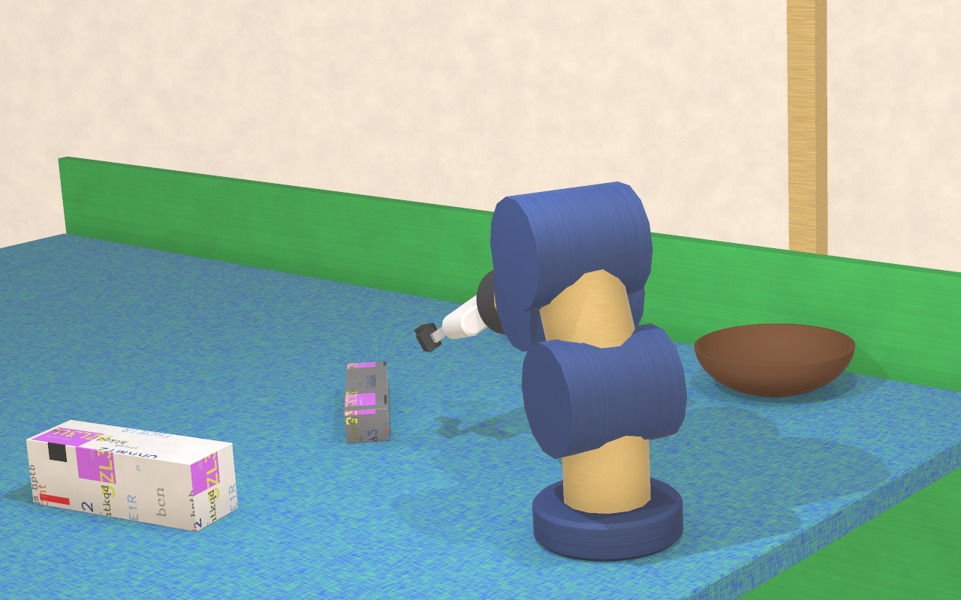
The bowl at column 775, row 352 lies at roughly 2.10 meters from the camera.
The box at column 366, row 403 appears at a camera distance of 1.93 meters.
The spot at pixel column 227, row 223 has a depth from the camera of 2.79 meters.
The distance between the lens and the spot at pixel column 777, row 360 is 2.09 meters.
The spot at pixel column 519, row 202 is at a depth of 1.58 meters.
Depth-wise, of the spot at pixel column 577, row 426 and the spot at pixel column 432, row 284, the nearer is the spot at pixel column 577, row 426.
Of the spot at pixel column 595, row 285 and the spot at pixel column 244, row 295, the one with the larger depth is the spot at pixel column 244, row 295.
